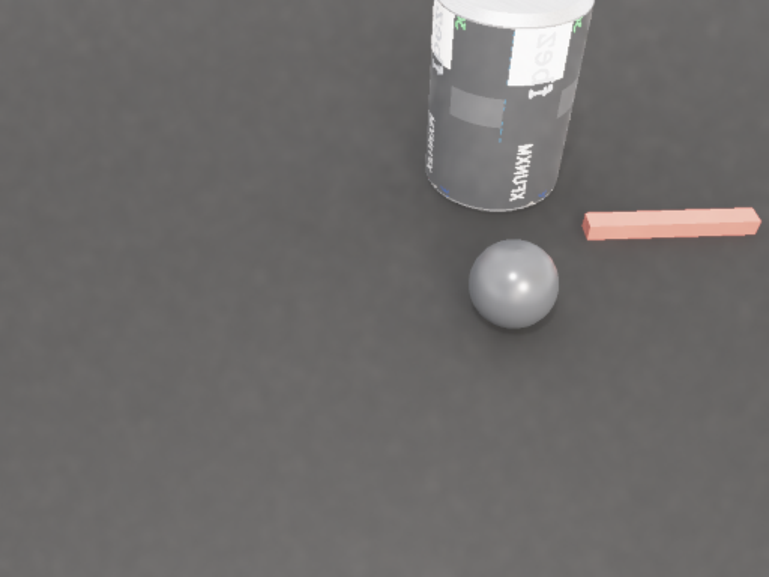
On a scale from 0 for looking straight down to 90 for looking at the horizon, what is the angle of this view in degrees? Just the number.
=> 45
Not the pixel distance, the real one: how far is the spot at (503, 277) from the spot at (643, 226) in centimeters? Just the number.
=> 10.8
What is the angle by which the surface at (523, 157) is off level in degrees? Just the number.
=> 90
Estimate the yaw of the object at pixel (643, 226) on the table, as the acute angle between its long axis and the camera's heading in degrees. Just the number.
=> 87
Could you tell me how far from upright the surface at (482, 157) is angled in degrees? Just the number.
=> 0
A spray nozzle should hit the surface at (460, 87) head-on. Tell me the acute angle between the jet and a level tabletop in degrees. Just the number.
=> 0
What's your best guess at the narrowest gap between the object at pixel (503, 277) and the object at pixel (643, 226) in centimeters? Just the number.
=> 5.1
